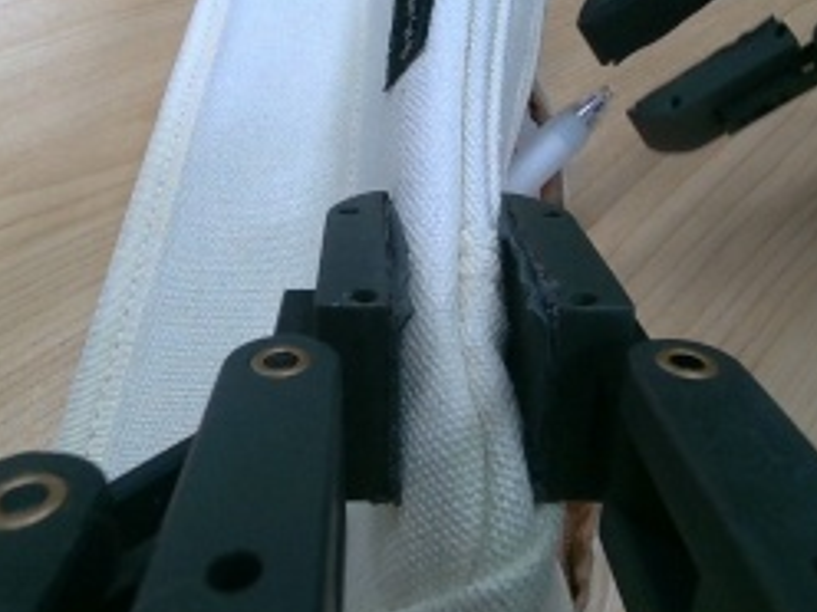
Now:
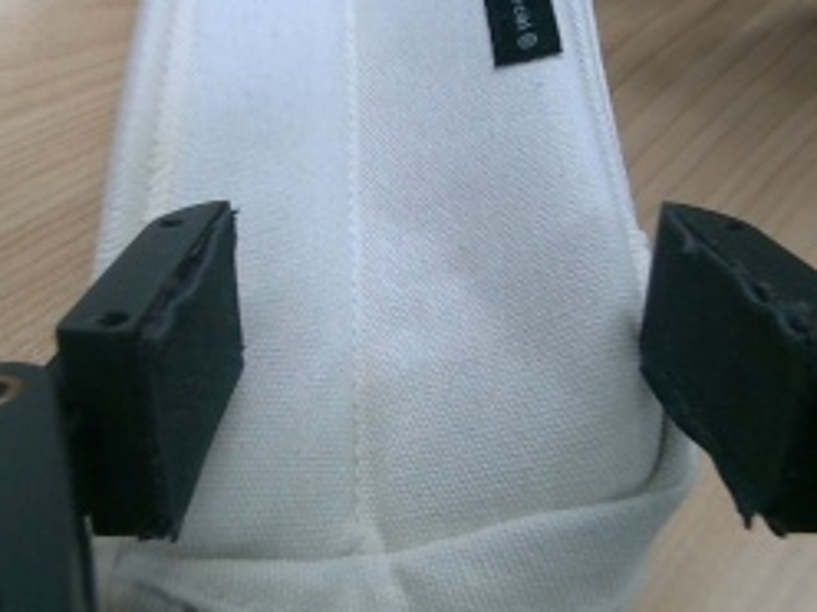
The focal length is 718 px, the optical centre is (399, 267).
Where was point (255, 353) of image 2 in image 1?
hidden
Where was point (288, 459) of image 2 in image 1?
hidden
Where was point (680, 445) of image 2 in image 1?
hidden
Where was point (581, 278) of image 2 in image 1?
hidden
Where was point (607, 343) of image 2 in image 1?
hidden
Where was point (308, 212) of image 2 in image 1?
hidden
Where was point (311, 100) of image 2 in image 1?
hidden
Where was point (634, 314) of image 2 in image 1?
hidden
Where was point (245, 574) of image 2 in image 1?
out of view
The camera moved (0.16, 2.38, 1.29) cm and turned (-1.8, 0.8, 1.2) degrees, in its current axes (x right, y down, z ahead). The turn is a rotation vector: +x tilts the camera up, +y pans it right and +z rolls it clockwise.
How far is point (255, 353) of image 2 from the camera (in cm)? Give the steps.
Match in image 1: hidden, so can't triangulate
Depth by eye ≈ 12.0 cm
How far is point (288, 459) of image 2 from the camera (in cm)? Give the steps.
Match in image 1: hidden, so can't triangulate
Depth by eye ≈ 10.7 cm
